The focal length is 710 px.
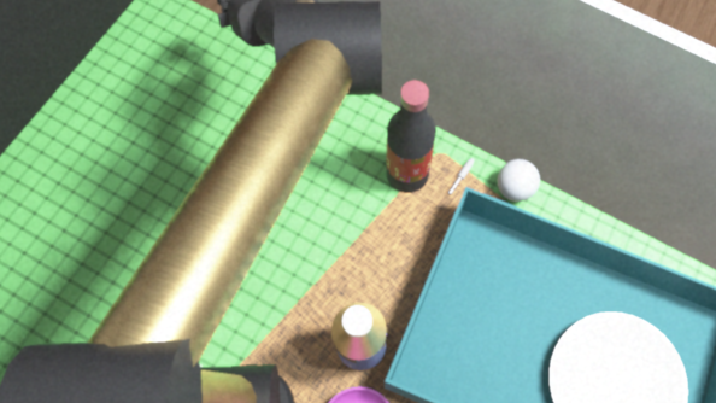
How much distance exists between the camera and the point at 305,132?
535 millimetres

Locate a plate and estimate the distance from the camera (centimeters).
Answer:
(618,384), 87.1 centimeters

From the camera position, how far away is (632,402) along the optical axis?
86.3 cm

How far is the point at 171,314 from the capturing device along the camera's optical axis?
0.429 m

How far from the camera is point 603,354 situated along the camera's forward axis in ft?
2.900

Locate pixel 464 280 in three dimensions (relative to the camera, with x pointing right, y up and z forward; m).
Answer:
(0.140, -0.103, 0.927)

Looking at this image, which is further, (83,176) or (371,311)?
(83,176)

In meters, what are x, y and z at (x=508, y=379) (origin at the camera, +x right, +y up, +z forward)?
(0.188, -0.222, 0.882)

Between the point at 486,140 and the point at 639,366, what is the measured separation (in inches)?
24.35

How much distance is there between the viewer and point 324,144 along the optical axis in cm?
100.6

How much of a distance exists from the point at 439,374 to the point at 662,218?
2.076 ft

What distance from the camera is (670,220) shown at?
4.153ft

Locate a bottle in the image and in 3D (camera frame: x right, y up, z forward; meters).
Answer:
(359, 336), at (0.002, -0.138, 0.737)

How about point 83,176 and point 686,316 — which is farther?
point 83,176

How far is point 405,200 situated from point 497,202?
139 millimetres

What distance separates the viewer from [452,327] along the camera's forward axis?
90.6 centimetres

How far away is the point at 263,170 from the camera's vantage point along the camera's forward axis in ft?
1.639

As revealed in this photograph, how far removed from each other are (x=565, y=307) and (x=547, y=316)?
2.8 cm
